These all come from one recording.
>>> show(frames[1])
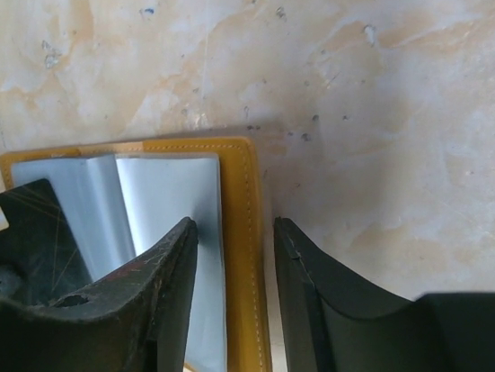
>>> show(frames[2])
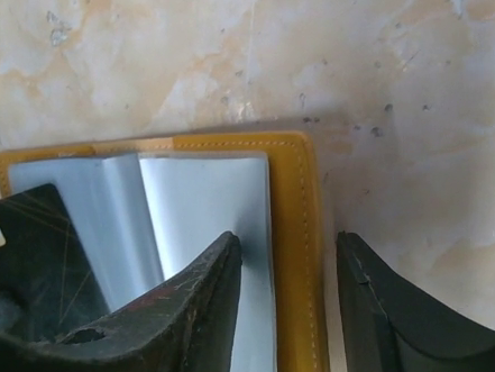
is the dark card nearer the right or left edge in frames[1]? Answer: Left.
